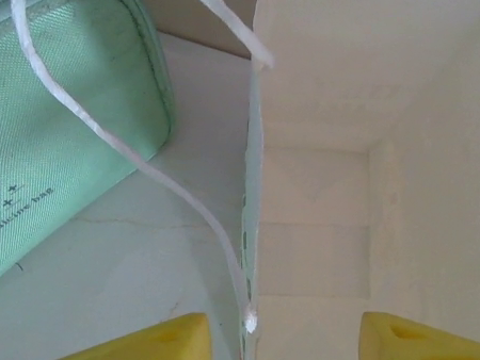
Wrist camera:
[request] On which side, left or right, of the fingers is the bag at pixel (22, 163)?
[reply] left
[request] How far is it, along the gripper's heading, from the fingertips to the bag at pixel (22, 163)? Use cm.
[reply] 14.6
